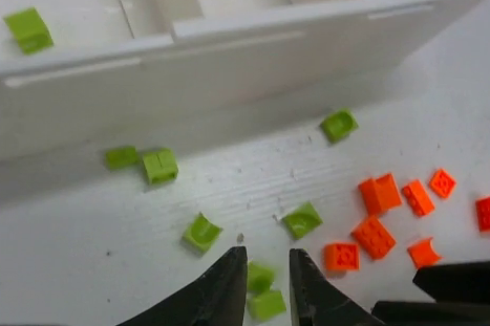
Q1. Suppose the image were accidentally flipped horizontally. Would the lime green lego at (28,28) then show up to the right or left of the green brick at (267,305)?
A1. right

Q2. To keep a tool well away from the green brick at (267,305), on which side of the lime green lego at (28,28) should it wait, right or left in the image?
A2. left

